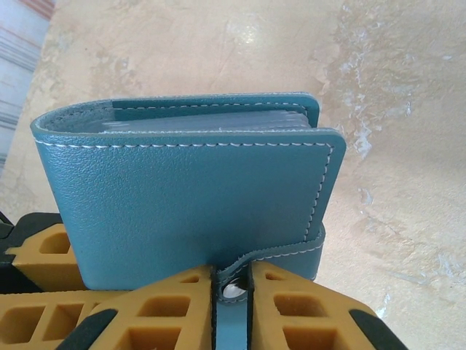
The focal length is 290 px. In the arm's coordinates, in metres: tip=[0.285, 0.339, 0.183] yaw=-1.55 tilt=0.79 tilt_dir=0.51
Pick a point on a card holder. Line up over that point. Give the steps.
Card holder: at (156, 204)
Spot straight below the gripper: (233, 276)
Error right in the picture ≈ -0.007 m
Error up in the picture ≈ 0.021 m
Picture right, in the arm's axes = (cos(yaw), sin(yaw)) = (cos(-1.55), sin(-1.55)) = (0.021, -1.000)
Picture up, in the arm's axes = (-sin(yaw), cos(yaw)) = (1.000, 0.021)
Move = error right × picture right + error up × picture up = -0.007 × (0.021, -1.000) + 0.021 × (1.000, 0.021) = (0.021, 0.007) m
Goal = tip + move = (0.285, 0.339) + (0.021, 0.007) = (0.306, 0.346) m
Distance to move = √(0.021² + 0.007²) = 0.022 m
Already lined up (within 0.02 m)? 0.022 ≥ 0.02, so no
